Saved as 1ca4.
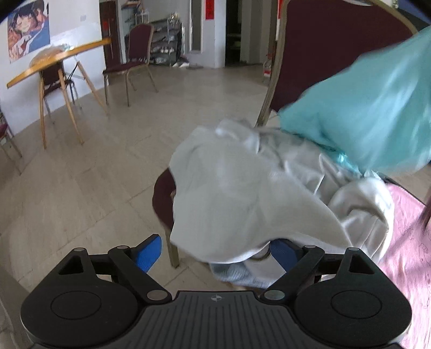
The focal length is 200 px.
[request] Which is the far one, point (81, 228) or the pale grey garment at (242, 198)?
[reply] point (81, 228)
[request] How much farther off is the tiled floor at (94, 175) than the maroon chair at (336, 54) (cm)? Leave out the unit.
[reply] 70.5
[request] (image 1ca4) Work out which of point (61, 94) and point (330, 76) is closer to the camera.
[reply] point (330, 76)
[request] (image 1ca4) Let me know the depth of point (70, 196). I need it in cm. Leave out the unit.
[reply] 92.1
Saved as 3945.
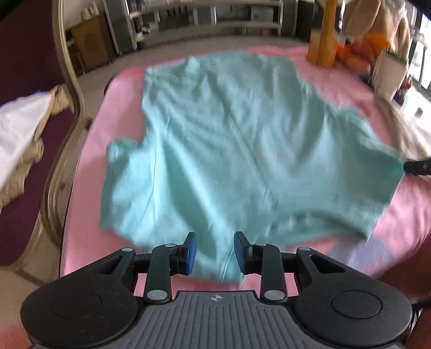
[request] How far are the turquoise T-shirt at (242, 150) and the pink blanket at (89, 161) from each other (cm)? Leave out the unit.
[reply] 23.9
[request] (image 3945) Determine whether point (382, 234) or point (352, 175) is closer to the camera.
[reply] point (382, 234)
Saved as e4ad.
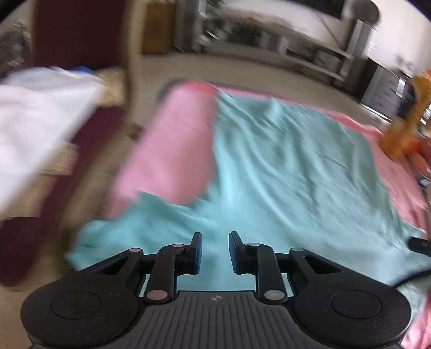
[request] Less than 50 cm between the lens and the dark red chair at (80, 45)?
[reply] yes
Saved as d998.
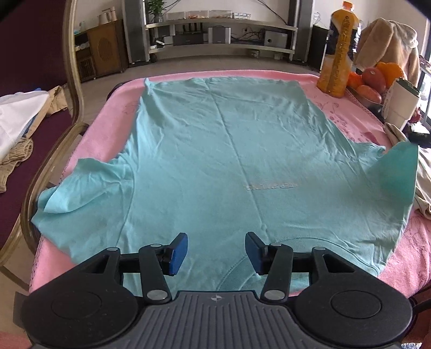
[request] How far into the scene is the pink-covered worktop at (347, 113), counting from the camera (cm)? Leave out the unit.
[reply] 38.9
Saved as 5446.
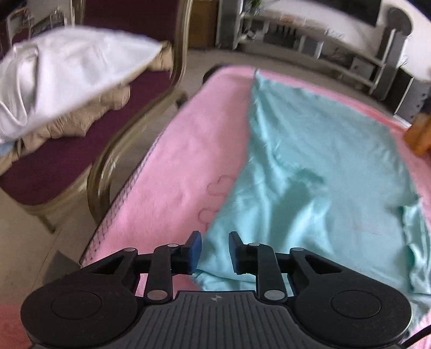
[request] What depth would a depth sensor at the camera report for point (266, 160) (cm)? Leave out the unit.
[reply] 22.6
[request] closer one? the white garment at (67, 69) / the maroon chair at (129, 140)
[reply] white garment
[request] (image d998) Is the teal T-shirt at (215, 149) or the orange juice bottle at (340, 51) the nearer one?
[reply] teal T-shirt
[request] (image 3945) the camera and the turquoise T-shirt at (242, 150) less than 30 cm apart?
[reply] yes
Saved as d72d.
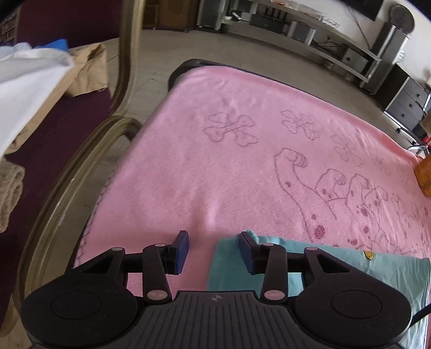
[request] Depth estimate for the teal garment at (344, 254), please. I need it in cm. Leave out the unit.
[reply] 17.4
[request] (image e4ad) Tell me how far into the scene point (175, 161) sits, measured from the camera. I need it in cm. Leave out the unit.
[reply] 27.4
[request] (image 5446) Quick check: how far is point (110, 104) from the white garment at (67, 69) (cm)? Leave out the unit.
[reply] 7.8
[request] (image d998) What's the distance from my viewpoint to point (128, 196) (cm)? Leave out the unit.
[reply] 21.6
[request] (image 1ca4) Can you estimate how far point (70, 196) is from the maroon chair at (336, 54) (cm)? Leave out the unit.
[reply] 133.3
